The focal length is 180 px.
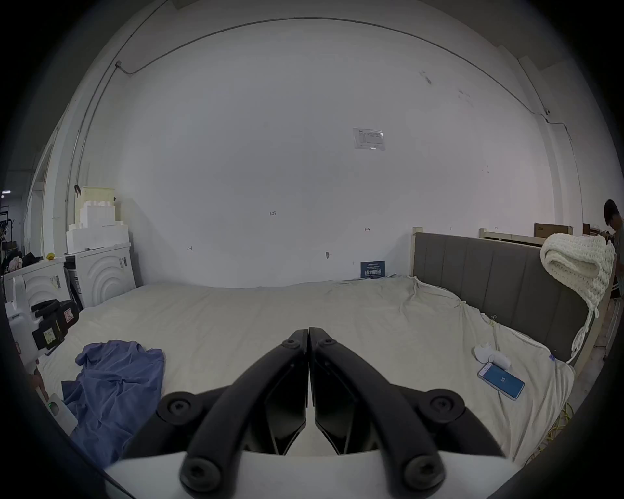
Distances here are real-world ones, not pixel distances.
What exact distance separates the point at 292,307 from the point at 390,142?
126.6cm

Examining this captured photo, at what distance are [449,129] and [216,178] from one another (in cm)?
195.0

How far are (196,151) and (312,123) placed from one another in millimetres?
864

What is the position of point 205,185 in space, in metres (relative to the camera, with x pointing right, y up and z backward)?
(-0.748, 0.450, -1.104)

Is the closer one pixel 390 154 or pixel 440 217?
pixel 390 154

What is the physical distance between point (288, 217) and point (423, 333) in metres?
0.971

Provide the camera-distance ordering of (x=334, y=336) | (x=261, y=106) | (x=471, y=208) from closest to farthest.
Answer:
(x=334, y=336), (x=261, y=106), (x=471, y=208)

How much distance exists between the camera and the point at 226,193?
1120mm

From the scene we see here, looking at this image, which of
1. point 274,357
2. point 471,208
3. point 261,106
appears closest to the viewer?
point 274,357

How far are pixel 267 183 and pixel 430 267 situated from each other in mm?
1120

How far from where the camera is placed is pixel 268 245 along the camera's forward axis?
117.8cm

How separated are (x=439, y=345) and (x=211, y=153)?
161.5cm

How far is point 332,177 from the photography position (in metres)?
1.136

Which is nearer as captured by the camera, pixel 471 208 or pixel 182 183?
pixel 182 183

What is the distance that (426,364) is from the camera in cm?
37.5

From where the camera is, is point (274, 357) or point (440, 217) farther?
point (440, 217)

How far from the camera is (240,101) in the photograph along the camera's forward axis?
3.354 ft

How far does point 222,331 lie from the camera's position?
1.952ft

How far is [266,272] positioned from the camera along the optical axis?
1199 mm

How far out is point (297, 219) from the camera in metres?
1.165

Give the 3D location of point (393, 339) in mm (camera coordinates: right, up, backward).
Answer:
(261, -291, -518)

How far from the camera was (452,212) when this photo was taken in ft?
3.923

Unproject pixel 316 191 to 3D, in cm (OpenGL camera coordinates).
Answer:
(2.7, 37.2, -114.5)
